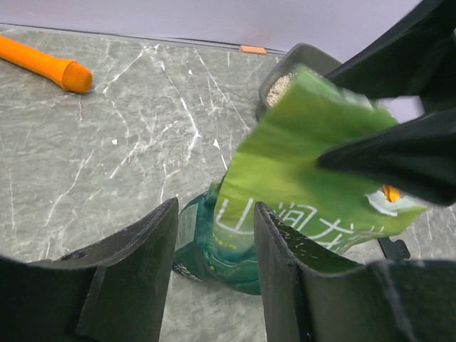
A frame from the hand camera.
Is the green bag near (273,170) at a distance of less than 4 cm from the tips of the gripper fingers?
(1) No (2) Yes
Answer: 1
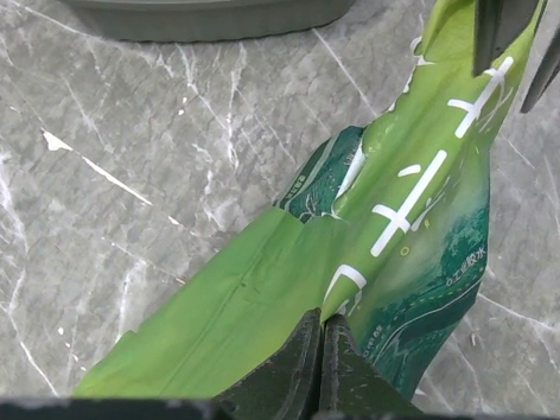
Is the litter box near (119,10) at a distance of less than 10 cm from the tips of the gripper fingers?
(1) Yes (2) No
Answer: 2
